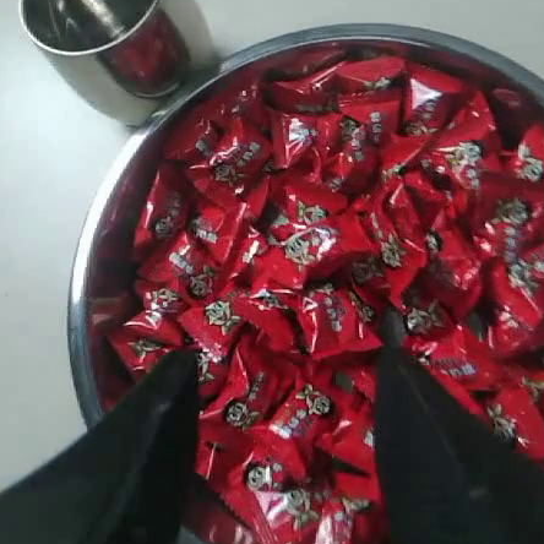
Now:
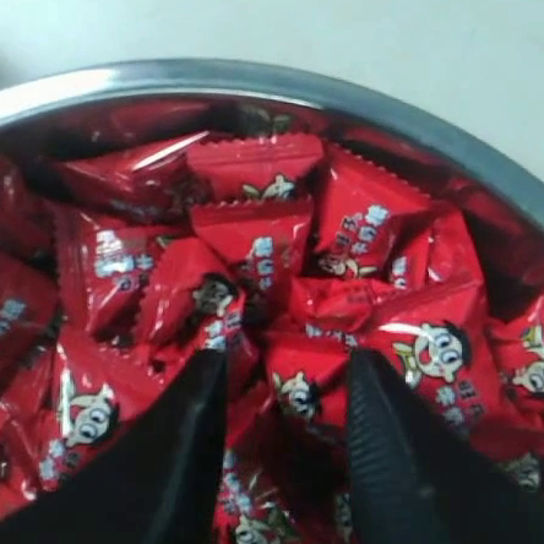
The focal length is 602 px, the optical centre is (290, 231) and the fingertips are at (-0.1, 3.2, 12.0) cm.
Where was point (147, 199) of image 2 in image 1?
[315, 101]
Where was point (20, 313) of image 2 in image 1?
[257, 150]
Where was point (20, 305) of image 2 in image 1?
[257, 145]
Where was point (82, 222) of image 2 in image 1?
[283, 115]
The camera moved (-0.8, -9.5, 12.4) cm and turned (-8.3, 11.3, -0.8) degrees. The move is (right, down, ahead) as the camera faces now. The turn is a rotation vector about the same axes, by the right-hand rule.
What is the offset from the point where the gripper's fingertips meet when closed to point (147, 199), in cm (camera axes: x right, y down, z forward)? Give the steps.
Match in image 1: (315, 101)
Lens distortion: small
Without the rotation = (315, 101) rotated by (8.3, -11.3, 0.8) degrees = (196, 3)
Shift in y = 3 - 199 = -196 px
Pixels from centre = 3 - 231 = -228 px
Depth = (focal length × move down - pixels from centre × move ahead) / shift = (602 × (-9.5) - (-228) × 12.4) / (-196) = (-5719 - (-2827.2)) / (-196) = -2891.8 / (-196) = 14.8 cm
Right of the camera = (x - centre x) × depth / focal length = (147 - 290) × 14.8 / 602 = -3.5 cm
Down from the camera = (y - centre y) × depth / focal length = (199 - 231) × 14.8 / 602 = -0.8 cm
Offset = (right, down, depth) - fingertips = (-3.5, -0.8, 14.8) - (-0.1, 3.2, 12.0) = (-3.4, -4.0, 2.8) cm
Would the fingertips close on that exact spot? no
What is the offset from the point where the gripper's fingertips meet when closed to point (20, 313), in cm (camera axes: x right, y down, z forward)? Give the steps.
Match in image 1: (257, 150)
Lens distortion: small
Without the rotation = (257, 150) rotated by (8.3, -11.3, 0.8) degrees = (134, 53)
Shift in y = 53 - 313 = -260 px
Pixels from centre = 53 - 231 = -178 px
Depth = (focal length × move down - pixels from centre × move ahead) / shift = (602 × (-9.5) - (-178) × 12.4) / (-260) = (-5719 - (-2207.2)) / (-260) = -3511.8 / (-260) = 13.5 cm
Right of the camera = (x - centre x) × depth / focal length = (20 - 290) × 13.5 / 602 = -6.1 cm
Down from the camera = (y - centre y) × depth / focal length = (313 - 231) × 13.5 / 602 = 1.8 cm
Offset = (right, down, depth) - fingertips = (-6.1, 1.8, 13.5) - (-0.1, 3.2, 12.0) = (-6.0, -1.4, 1.5) cm
Would the fingertips close on that exact spot? no
